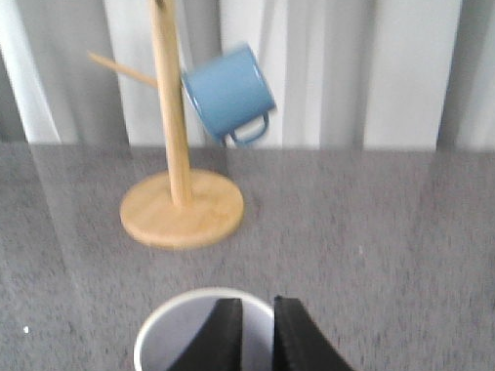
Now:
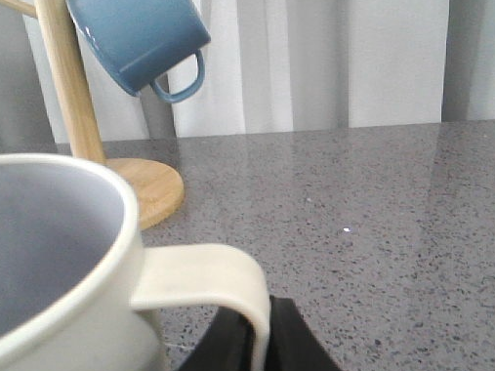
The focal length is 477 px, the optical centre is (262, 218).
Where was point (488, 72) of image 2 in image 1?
[476, 113]
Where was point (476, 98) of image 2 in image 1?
[465, 130]
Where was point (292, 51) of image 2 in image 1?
[325, 87]
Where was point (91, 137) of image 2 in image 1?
[183, 169]
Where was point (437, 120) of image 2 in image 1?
[433, 147]
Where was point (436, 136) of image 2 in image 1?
[430, 165]
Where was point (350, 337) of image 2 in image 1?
[363, 331]
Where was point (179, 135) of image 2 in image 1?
[228, 142]
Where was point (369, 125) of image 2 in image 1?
[379, 146]
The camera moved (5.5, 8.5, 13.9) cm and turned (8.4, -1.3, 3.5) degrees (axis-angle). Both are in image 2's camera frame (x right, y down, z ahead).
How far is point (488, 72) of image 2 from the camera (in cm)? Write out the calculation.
In image 1: (476, 113)
Lens distortion: small
Without the rotation = (476, 113) rotated by (-8.4, 1.3, -3.5) degrees = (479, 171)
Parallax in y = 171 − 72 = 99 px
Pixels from centre = 171 − 218 = -47 px
Depth = (focal length × move down − pixels from centre × move ahead) / parallax = (477 × 8.5 − (-47) × 13.9) / 99 = (4054.5 − (-653.3)) / 99 = 4707.8 / 99 = 47.6 cm
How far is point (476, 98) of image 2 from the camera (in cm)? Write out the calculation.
In image 1: (465, 130)
Lens distortion: small
Without the rotation = (465, 130) rotated by (-8.4, 1.3, -3.5) degrees = (471, 188)
Parallax in y = 188 − 98 = 90 px
Pixels from centre = 188 − 218 = -30 px
Depth = (focal length × move down − pixels from centre × move ahead) / parallax = (477 × 8.5 − (-30) × 13.9) / 90 = (4054.5 − (-417)) / 90 = 4471.5 / 90 = 49.7 cm
